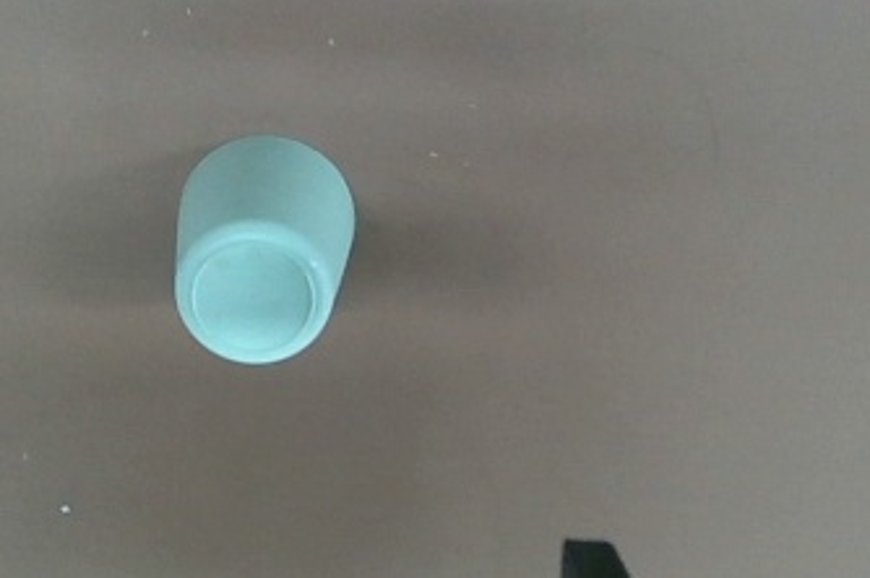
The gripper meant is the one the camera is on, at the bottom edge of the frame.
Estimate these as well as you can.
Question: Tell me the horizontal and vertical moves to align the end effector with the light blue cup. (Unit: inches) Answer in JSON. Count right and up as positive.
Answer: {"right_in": -0.5, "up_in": 1.1}

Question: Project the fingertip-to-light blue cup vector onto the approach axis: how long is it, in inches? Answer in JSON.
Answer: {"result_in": 8.0}

